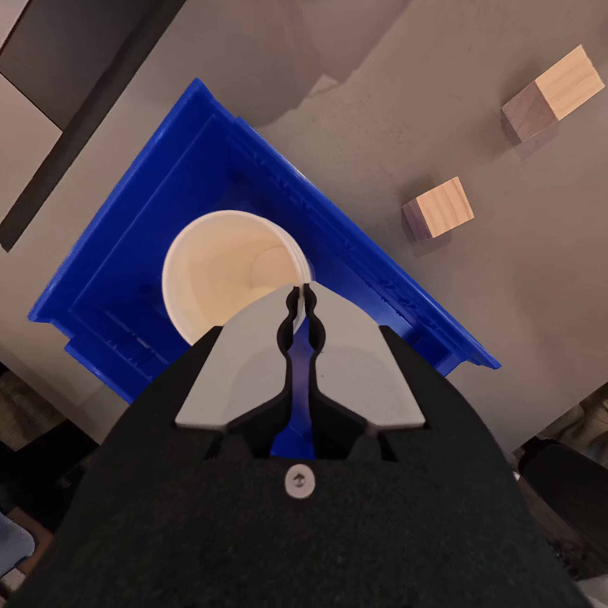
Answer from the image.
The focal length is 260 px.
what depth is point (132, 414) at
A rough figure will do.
6 cm
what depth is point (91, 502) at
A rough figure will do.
5 cm
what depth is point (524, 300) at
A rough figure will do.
27 cm
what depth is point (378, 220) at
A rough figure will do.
26 cm
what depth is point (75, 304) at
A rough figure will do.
22 cm
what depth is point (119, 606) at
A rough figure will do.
4 cm
